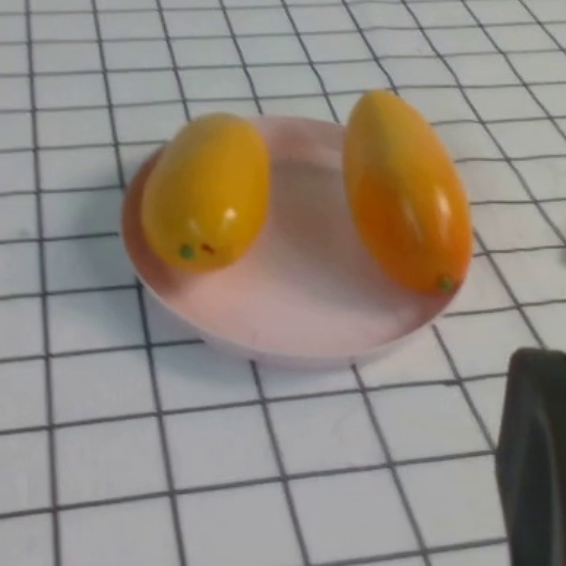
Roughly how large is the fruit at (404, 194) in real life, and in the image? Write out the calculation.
Real size ≈ 11.7 cm
Edges: (364, 94), (443, 292)
Size in pixels = √((443 − 364)² + (292 − 94)²) = 213 px
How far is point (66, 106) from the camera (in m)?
0.560
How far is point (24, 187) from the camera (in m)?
0.503
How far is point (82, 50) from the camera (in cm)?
60.5
